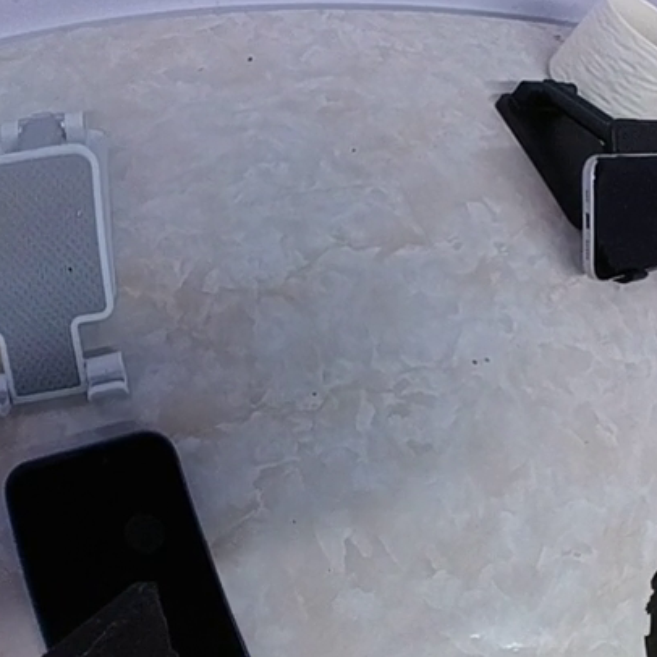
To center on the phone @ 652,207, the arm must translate right.
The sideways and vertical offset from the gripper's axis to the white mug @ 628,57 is 6.4 inches to the right and 4.3 inches up.
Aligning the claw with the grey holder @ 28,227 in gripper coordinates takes 5.5 inches to the left and 1.7 inches up.
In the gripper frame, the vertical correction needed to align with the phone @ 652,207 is 0.7 inches up.
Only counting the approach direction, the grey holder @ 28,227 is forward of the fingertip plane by 4.6 inches.
